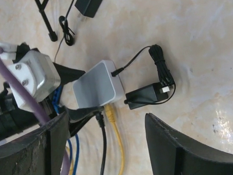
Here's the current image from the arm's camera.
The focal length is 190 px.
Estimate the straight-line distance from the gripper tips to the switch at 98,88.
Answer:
around 17.8 cm
